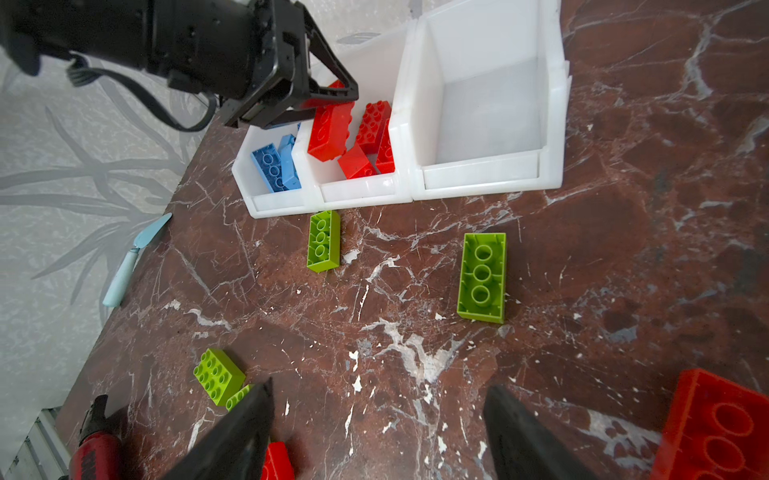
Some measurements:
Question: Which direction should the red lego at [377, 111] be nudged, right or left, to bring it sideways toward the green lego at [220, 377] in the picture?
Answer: Left

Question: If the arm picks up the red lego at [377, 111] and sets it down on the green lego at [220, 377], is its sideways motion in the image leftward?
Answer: Yes

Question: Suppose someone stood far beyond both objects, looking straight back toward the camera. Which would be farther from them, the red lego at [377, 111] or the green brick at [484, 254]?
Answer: The green brick

